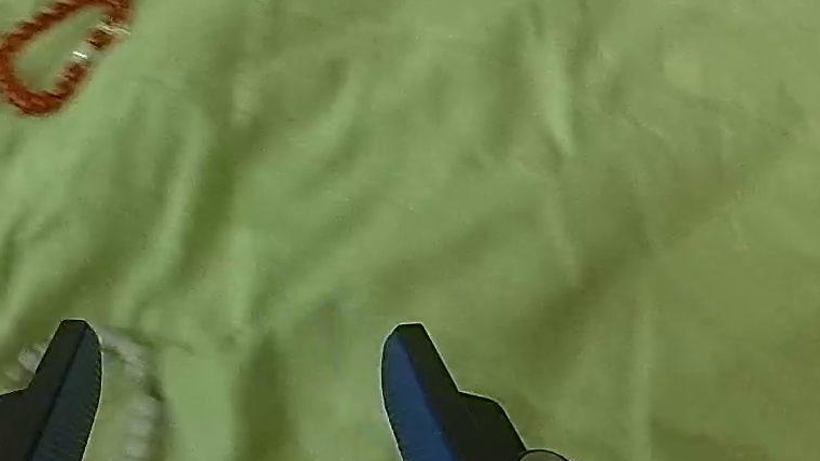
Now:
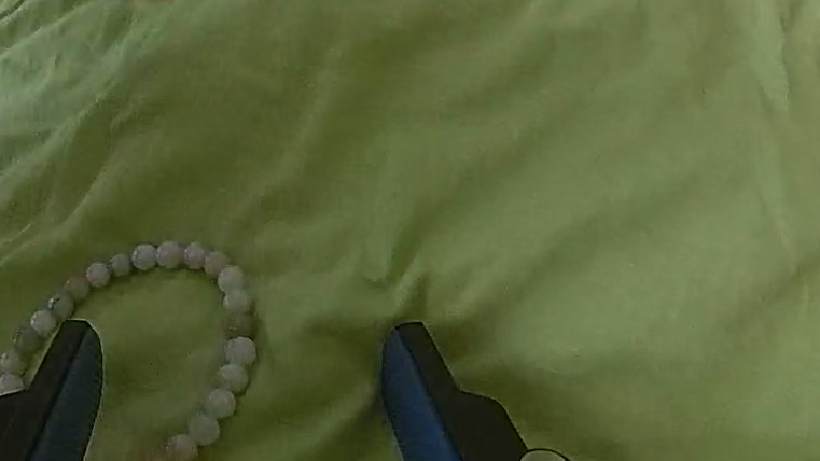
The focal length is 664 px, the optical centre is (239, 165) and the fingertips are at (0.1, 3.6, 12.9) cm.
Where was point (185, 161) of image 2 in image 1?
[84, 262]
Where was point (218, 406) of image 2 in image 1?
[139, 454]
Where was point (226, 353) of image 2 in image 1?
[139, 412]
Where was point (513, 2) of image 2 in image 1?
[334, 87]
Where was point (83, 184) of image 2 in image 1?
[6, 291]
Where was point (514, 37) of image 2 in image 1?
[334, 120]
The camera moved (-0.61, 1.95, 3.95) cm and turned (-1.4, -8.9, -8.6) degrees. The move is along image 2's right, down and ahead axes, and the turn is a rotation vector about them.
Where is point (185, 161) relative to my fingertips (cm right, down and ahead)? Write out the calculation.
Same point in image 1: (84, 262)
Lens distortion: small
Without the rotation = (84, 262) rotated by (1.4, 8.9, 8.6) degrees = (179, 227)
Shift in y = 227 - 161 = 66 px
Pixels from centre = 227 - 165 = 62 px
Depth = (focal length * move down - pixels from centre * move ahead) / shift = (664 * 1.95 - 62 * 3.95) / 66 = (1294.8 - 244.9) / 66 = 1049.9 / 66 = 15.9 cm
Right of the camera = (x - centre x) * depth / focal length = (185 - 239) * 15.9 / 664 = -1.3 cm
Down from the camera = (y - centre y) * depth / focal length = (161 - 165) * 15.9 / 664 = -0.1 cm
From the fingertips = (right, down, depth) - fingertips = (-1.3, -0.1, 15.9) - (0.1, 3.6, 12.9) = (-1.4, -3.7, 3.0) cm
If I closed now, would that point be between the fingertips? no
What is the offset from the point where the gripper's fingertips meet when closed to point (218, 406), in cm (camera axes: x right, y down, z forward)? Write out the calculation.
Same point in image 1: (139, 454)
Lens distortion: too large to triangulate
Estimated depth ~ 11.5 cm
Right of the camera ~ -0.4 cm
Down from the camera ~ 4.4 cm
From the fingertips = (right, down, depth) - fingertips = (-0.4, 4.4, 11.5) - (0.1, 3.6, 12.9) = (-0.5, 0.8, -1.4) cm
If I closed now, would that point be between the fingertips? yes
